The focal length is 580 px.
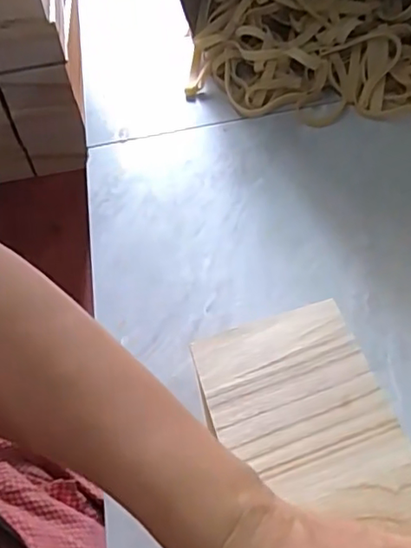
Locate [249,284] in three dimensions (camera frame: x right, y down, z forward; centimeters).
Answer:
(3.7, 0.8, 48.1)

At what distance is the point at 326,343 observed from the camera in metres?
0.363

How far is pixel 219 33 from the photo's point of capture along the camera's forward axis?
2.144 ft

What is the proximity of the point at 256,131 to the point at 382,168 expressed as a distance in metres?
0.144

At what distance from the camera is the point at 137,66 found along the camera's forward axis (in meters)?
1.059

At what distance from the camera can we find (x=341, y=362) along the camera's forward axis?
0.353 metres

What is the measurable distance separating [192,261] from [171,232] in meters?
0.042

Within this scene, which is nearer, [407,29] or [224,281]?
[224,281]

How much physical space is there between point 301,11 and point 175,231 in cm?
31.6

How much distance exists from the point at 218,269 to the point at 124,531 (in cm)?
21.8

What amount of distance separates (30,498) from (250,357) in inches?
7.21

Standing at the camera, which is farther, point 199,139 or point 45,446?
point 199,139

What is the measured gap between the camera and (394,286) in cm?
45.7

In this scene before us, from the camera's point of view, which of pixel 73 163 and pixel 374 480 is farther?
pixel 73 163

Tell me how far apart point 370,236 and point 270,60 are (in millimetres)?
254

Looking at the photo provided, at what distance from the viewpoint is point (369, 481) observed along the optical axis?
1.008 feet

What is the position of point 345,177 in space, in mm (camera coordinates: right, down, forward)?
(132, -92, 535)

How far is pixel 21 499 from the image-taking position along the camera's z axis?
40.3 cm

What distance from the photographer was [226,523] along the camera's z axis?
0.250 metres

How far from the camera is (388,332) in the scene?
433mm

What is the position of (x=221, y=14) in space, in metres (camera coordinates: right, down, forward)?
(0.020, -0.310, 0.678)

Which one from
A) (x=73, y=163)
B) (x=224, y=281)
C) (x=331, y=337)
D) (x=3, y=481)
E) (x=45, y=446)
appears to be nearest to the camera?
(x=45, y=446)

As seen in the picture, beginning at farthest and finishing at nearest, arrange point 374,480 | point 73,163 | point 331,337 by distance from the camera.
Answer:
point 73,163, point 331,337, point 374,480
